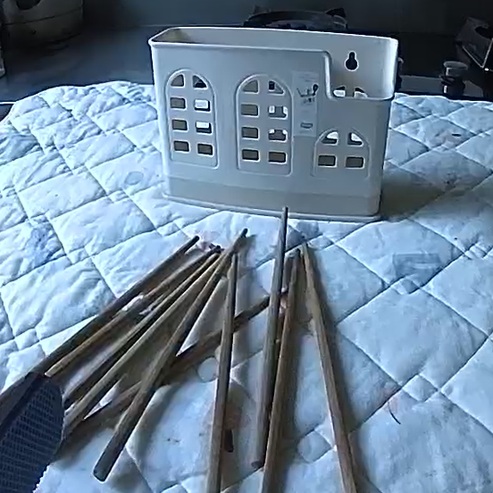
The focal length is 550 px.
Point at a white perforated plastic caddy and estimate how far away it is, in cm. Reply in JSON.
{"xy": [270, 121], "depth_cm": 42.4}
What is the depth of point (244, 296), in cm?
37.5
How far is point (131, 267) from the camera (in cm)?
39.9
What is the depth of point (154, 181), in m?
0.516
